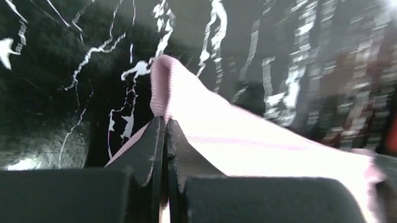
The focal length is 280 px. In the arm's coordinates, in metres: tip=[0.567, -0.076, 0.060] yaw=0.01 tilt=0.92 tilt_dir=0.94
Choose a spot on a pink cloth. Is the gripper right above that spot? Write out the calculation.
Pink cloth: pixel (254, 143)
Going straight down, the gripper lands at: (127, 109)
Error right in the image ≈ 0.095 m
Error up in the image ≈ -0.035 m
Image right, in the arm's axes = (cos(yaw), sin(yaw)) = (cos(0.01), sin(0.01)) = (1.000, 0.010)
Image up, in the arm's axes = (-sin(yaw), cos(yaw)) = (-0.010, 1.000)
Move = error right × image right + error up × image up = 0.095 × (1.000, 0.010) + (-0.035) × (-0.010, 1.000) = (0.095, -0.034) m
Goal = tip + move = (0.567, -0.076) + (0.095, -0.034) = (0.662, -0.110) m
Length of the move = √(0.095² + (-0.034)²) = 0.101 m
Lined up (within 0.02 m)? 0.101 ≥ 0.02, so no
